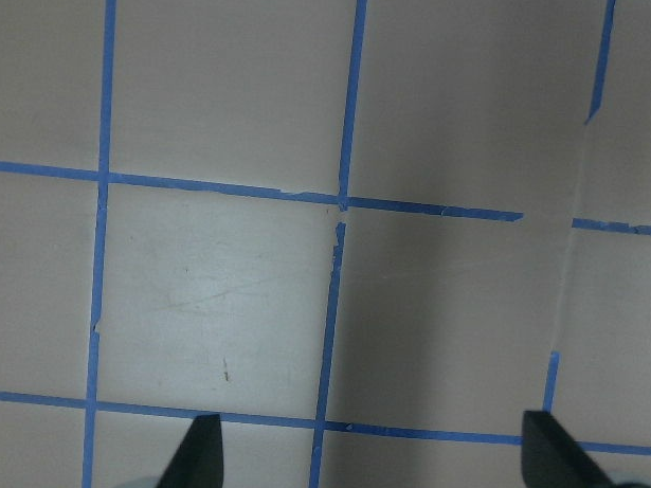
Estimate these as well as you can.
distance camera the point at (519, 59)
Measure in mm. 482
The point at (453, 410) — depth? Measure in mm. 520
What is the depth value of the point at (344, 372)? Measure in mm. 514
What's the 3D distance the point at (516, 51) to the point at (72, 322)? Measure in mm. 522
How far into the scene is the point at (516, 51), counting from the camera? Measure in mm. 481
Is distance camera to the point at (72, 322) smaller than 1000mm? yes
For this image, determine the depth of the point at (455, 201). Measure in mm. 497
